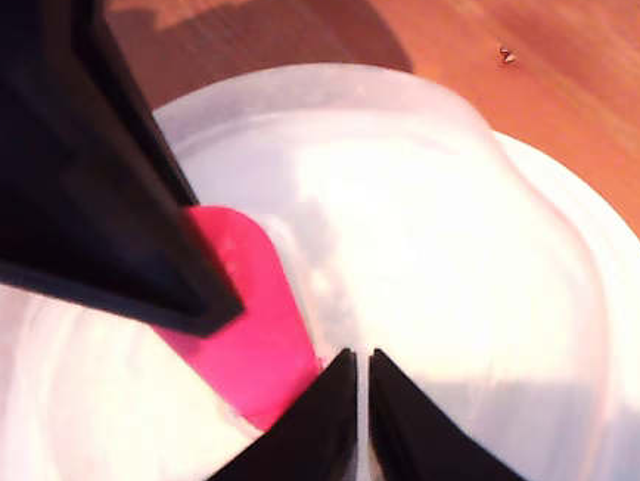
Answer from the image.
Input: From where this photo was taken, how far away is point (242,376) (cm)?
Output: 14.7cm
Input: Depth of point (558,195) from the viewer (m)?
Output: 0.202m
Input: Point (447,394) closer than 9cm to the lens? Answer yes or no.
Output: no
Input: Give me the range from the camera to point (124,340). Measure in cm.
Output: 23.3cm
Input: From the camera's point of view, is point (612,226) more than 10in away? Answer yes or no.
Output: no
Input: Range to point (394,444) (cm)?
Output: 9.5cm
